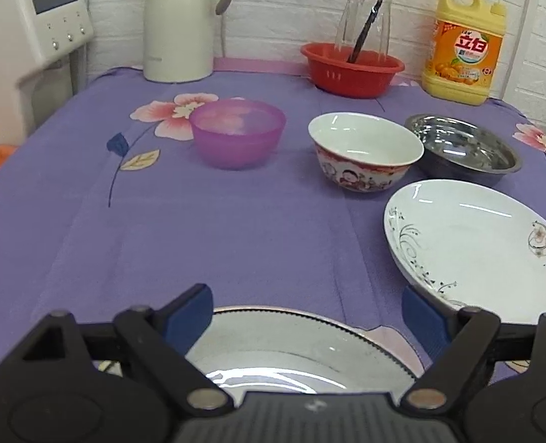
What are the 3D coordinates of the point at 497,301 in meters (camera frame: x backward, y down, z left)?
(-0.245, 0.065, -0.169)

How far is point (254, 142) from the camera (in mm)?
345

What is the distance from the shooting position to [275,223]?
1.012 feet

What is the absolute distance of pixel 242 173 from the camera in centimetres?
36.7

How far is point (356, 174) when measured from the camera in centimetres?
31.7

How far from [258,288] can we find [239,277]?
0.017 m

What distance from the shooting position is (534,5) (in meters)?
0.596

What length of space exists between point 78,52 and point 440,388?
835 mm

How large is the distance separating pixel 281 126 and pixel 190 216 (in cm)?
12.9

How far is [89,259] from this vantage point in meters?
0.257

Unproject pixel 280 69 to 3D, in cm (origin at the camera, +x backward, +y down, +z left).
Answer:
(-67.7, -29.0, -1.0)

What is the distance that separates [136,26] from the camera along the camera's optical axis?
25.46 inches

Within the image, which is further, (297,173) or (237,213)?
(297,173)

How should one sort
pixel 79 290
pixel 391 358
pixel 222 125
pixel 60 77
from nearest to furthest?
pixel 391 358, pixel 79 290, pixel 222 125, pixel 60 77

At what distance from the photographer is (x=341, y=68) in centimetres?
54.5

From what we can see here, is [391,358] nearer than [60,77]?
Yes

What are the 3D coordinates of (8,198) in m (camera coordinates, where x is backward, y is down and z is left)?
(-0.302, -0.018, 0.264)

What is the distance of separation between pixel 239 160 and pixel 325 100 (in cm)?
26.6

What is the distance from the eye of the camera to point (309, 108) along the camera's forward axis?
0.521m

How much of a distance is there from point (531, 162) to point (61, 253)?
0.589 meters

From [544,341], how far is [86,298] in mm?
251

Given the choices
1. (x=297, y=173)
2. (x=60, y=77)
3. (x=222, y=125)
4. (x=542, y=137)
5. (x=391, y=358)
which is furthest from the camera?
(x=60, y=77)
